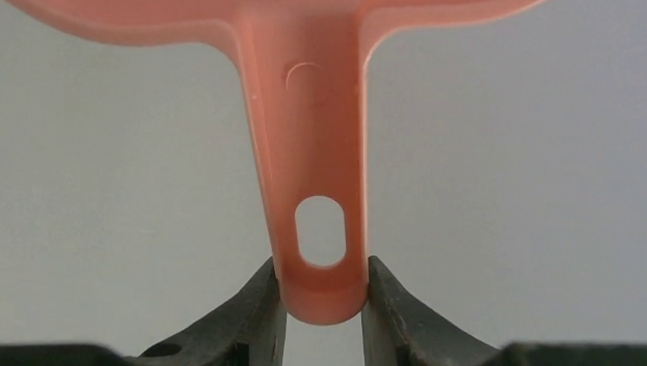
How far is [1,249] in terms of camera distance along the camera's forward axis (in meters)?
0.347

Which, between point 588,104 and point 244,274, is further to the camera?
point 244,274

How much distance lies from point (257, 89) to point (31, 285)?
338 mm

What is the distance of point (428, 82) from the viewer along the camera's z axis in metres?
0.271

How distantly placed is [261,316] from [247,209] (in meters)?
0.210

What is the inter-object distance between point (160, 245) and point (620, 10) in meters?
0.322

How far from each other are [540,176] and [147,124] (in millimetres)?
257

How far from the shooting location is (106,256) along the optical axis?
0.323 m

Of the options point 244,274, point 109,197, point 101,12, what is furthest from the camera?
point 109,197

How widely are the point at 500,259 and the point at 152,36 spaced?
0.762ft

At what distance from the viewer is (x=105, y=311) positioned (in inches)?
12.73

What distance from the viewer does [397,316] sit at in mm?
89

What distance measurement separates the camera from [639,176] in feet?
0.840

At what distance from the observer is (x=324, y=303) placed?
0.119 metres

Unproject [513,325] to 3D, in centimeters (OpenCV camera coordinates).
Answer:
(11.4, 8.5, 26.3)

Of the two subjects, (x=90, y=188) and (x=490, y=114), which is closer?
(x=490, y=114)

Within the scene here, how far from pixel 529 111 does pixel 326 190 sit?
0.651 ft

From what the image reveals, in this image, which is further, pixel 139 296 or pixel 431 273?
pixel 139 296

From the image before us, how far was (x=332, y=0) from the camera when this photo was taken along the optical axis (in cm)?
8.7

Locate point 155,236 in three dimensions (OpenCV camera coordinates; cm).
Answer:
(-11.8, 3.8, 31.4)

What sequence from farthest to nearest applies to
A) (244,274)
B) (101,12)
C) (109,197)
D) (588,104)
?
1. (109,197)
2. (244,274)
3. (588,104)
4. (101,12)

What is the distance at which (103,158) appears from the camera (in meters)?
0.325

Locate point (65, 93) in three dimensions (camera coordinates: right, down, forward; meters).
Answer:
(-0.189, -0.065, 0.333)
